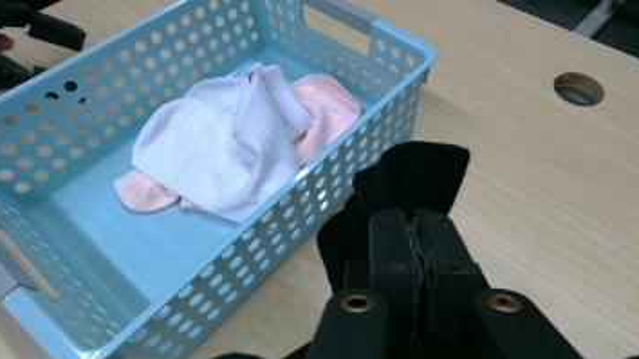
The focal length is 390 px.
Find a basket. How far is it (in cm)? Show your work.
Pixel: (120, 284)
Edges: (89, 50), (292, 253)
Size in pixels = √((292 − 89)² + (253 − 50)²) = 287 px
True size ≈ 21.5 cm
Depth = focal length × true size / size in pixels = 390 × 21.5 / 287 = 29.2 cm
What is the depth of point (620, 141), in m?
0.35
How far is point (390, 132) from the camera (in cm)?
30.8
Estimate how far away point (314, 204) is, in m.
0.28
